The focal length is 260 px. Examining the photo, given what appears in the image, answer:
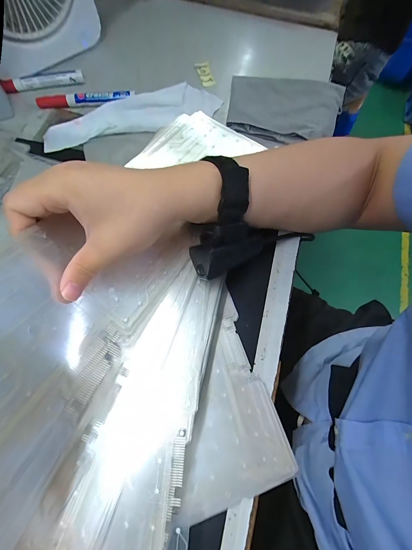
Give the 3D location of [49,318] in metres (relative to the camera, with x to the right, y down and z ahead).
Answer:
(-0.116, 0.033, 0.193)

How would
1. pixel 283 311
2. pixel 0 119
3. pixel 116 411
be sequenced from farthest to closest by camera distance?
pixel 0 119, pixel 283 311, pixel 116 411

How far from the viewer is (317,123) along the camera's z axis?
1.284 feet

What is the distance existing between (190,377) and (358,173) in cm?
25.3

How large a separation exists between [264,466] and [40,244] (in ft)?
0.835

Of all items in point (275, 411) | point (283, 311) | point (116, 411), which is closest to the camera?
point (116, 411)

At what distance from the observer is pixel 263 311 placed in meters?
0.275

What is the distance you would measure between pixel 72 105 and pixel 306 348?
55.1cm

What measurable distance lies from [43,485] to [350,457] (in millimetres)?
283

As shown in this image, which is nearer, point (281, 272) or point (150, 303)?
point (150, 303)

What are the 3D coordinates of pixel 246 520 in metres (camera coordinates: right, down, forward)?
(0.033, 0.197, 0.208)

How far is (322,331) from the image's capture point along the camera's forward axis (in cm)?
49.8

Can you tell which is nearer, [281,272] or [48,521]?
[48,521]

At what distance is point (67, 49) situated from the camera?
1.372 ft

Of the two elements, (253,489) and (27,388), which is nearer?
(27,388)

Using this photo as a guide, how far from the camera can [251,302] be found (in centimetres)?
27.6

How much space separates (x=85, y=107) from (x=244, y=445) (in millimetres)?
478

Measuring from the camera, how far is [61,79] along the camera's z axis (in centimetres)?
39.3

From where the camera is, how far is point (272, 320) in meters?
0.273

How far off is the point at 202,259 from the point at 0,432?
177 mm

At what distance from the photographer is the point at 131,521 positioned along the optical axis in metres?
0.187

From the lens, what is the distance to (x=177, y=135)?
31.9cm

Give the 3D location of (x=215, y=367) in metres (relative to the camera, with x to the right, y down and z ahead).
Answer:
(0.009, 0.088, 0.247)
